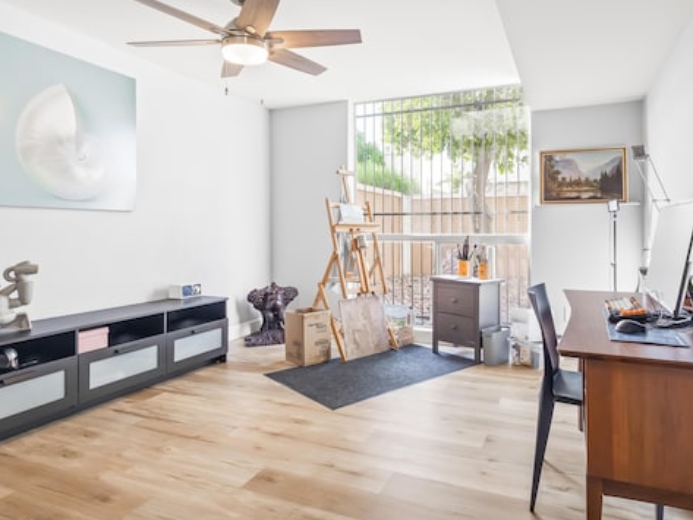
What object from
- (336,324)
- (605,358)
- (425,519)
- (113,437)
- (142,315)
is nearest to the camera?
(605,358)

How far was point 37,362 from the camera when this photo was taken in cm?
291

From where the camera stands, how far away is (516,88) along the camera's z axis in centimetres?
427

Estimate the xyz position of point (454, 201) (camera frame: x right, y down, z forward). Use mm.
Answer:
(1154, -620, 4676)

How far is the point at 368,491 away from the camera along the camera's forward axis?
2108mm

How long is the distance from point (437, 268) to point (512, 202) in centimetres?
103

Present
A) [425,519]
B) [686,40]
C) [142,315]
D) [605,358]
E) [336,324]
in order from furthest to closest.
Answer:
1. [336,324]
2. [142,315]
3. [686,40]
4. [425,519]
5. [605,358]

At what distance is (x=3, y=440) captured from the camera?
281cm

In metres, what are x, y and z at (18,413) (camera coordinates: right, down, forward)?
(-1.83, 0.86, 2.81)

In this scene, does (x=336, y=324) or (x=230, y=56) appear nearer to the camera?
(x=230, y=56)

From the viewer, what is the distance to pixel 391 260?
513cm

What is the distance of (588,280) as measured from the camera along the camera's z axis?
3.90 metres

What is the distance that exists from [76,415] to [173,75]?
9.43 ft

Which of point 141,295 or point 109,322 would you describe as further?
point 141,295

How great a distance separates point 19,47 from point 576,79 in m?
3.83

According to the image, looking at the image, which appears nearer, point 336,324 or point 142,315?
point 142,315

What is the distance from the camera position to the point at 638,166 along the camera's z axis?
3.58 metres

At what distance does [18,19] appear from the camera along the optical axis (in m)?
3.13

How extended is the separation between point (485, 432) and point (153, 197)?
3264 mm

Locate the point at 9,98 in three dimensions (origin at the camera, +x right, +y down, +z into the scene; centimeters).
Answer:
(-211, -103, 309)

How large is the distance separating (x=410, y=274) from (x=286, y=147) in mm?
2070

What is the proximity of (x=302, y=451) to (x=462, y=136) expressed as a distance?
135 inches

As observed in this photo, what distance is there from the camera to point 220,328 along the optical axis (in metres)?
4.17
